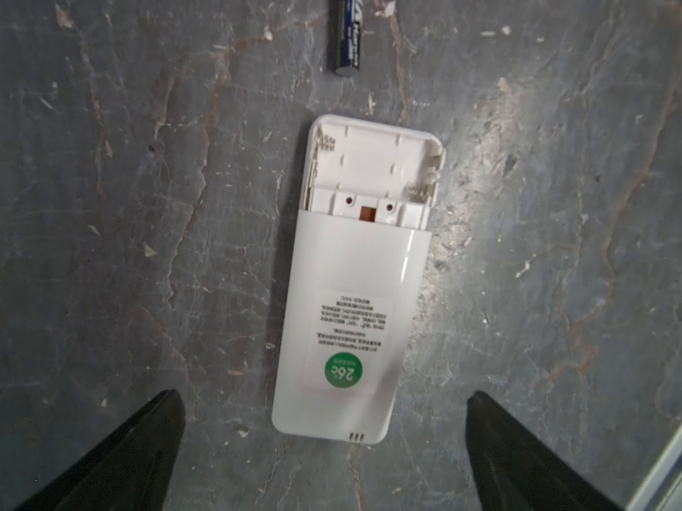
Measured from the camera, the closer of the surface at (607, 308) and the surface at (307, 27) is the surface at (307, 27).
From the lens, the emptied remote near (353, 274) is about 11.3 centimetres away.
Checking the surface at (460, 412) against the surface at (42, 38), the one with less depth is the surface at (42, 38).
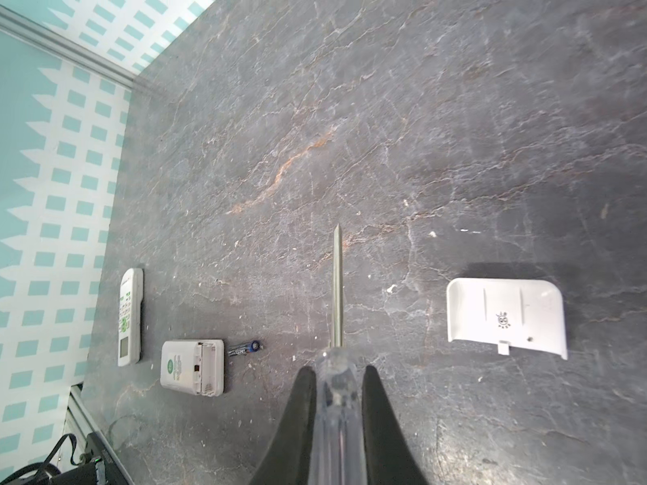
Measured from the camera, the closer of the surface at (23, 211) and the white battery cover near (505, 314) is the white battery cover near (505, 314).
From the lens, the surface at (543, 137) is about 14.6 centimetres away.
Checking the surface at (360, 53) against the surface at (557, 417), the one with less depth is the surface at (557, 417).
